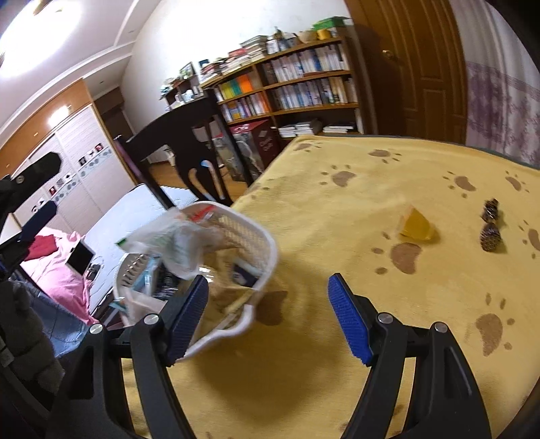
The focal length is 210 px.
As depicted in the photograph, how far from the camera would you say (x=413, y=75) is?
0.932 meters

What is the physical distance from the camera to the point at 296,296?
209 mm

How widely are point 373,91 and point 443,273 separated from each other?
165.5 cm

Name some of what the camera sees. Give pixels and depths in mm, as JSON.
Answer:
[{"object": "yellow jelly cup", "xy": [416, 225], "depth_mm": 191}, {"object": "yellow paw-print tablecloth", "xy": [337, 209], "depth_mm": 279}, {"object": "white plastic basket", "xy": [261, 239], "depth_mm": 207}]

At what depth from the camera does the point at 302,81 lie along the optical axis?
1.380m

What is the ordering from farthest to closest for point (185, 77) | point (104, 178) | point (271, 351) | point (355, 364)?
point (104, 178), point (185, 77), point (271, 351), point (355, 364)

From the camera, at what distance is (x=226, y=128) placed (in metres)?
0.744

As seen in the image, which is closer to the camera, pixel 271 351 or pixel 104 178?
pixel 271 351

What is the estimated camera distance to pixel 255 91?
1.626m

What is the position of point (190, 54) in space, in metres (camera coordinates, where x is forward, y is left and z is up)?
(1.883, 1.011, 2.160)

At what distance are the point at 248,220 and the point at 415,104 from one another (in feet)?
5.526

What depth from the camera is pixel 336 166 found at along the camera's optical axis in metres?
0.349

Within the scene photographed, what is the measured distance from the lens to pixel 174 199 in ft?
4.723

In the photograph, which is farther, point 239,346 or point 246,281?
point 246,281

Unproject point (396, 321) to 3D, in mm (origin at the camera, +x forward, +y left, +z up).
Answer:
(63, -50, -39)

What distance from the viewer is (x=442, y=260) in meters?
0.168

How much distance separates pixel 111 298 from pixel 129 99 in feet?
16.453

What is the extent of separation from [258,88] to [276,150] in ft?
2.098
